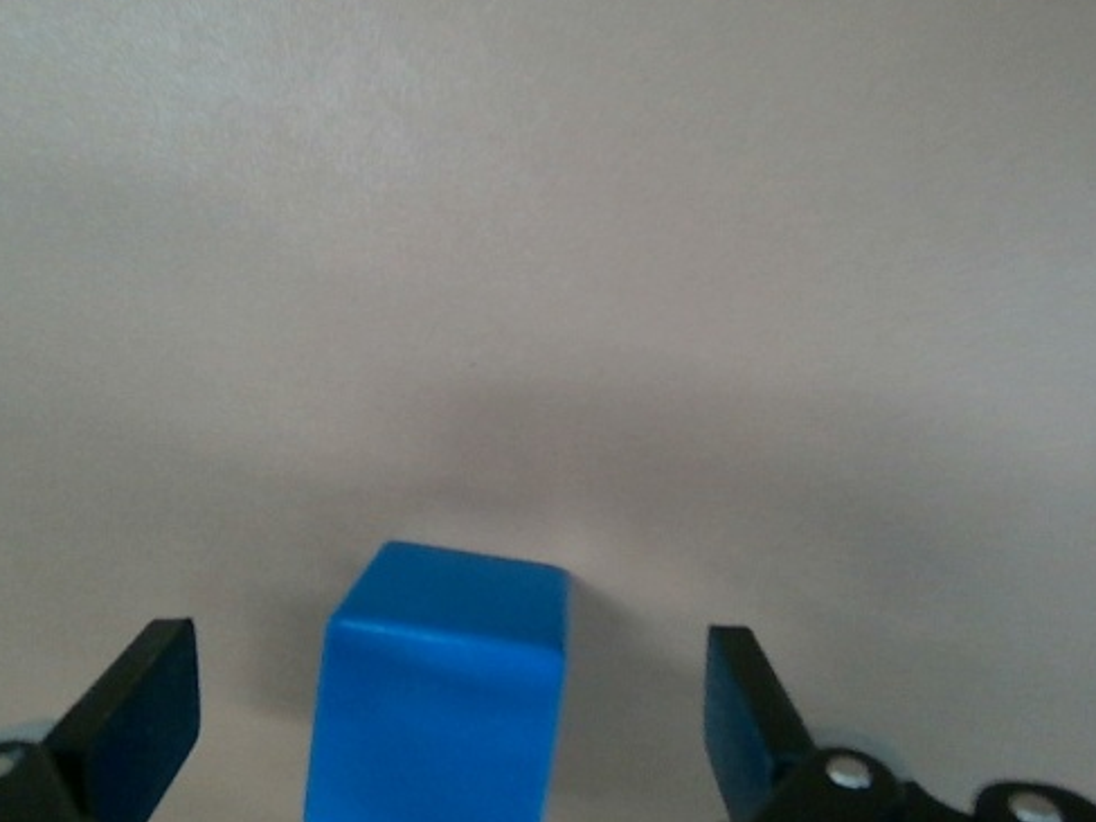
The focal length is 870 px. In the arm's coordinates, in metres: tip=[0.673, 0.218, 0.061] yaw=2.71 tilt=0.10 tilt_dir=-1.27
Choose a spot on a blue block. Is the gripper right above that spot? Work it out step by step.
Blue block: at (439, 688)
Spot straight below the gripper: (472, 612)
Offset right in the picture ≈ -0.005 m
Offset up in the picture ≈ -0.012 m
Picture right, in the arm's axes = (cos(yaw), sin(yaw)) = (cos(2.71), sin(2.71)) = (-0.908, 0.418)
Picture up, in the arm's axes = (-sin(yaw), cos(yaw)) = (-0.418, -0.908)
Move = offset right · picture right + offset up · picture up = -0.005 · (-0.908, 0.418) + (-0.012) · (-0.418, -0.908) = (0.010, 0.009) m
New position = tip + move = (0.673, 0.218) + (0.010, 0.009) = (0.683, 0.227) m
Length of the move = √(0.010² + 0.009²) = 0.013 m
Lined up (within 0.02 m)? 0.013 < 0.02, so yes
